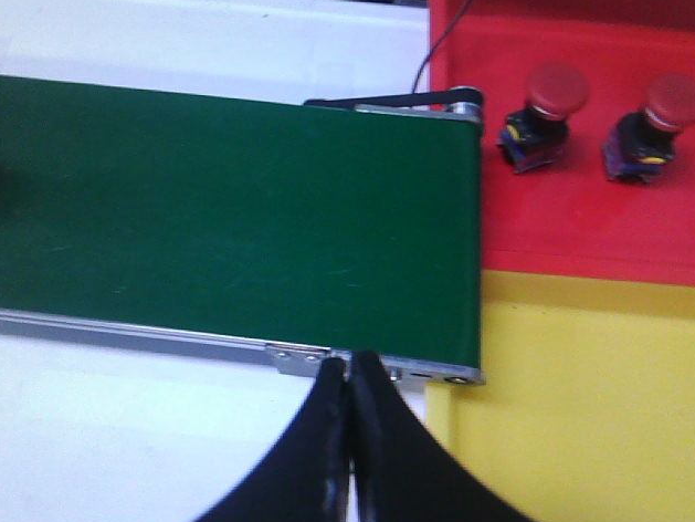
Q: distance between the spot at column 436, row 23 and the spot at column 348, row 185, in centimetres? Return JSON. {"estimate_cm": 18.0}
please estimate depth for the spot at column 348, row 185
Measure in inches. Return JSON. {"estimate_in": 12.3}
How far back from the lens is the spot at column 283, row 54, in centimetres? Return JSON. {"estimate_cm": 43.6}
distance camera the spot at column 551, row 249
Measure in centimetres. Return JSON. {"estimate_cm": 37.0}
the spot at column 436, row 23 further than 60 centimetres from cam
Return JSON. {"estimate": false}
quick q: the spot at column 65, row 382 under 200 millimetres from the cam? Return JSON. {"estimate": false}
